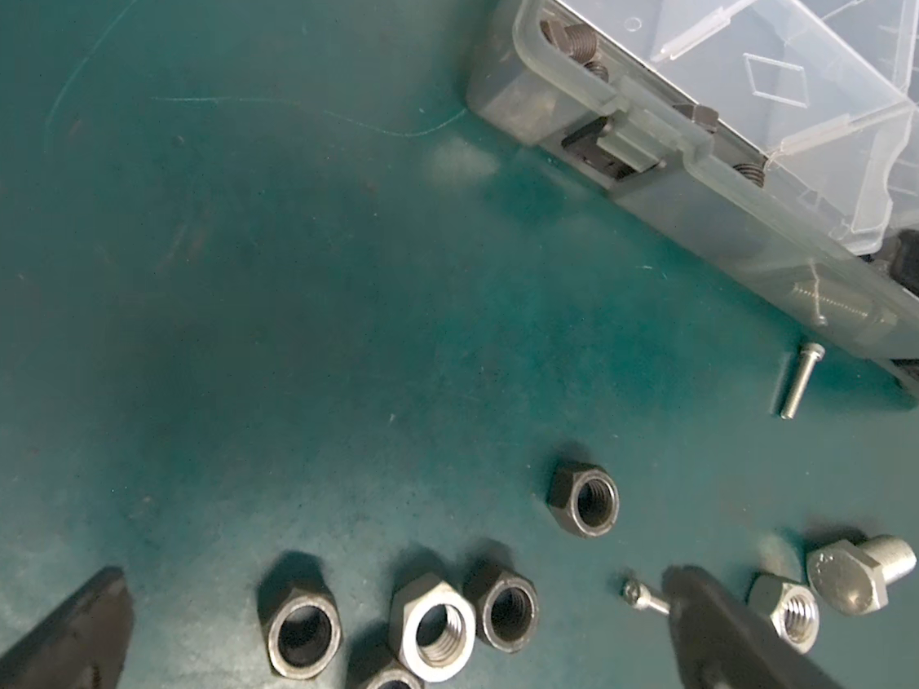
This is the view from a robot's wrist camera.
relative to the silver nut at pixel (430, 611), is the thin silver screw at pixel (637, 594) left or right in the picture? Right
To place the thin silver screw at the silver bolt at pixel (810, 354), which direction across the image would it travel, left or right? Right
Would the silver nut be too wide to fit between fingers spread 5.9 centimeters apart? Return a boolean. False
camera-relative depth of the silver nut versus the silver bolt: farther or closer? Closer
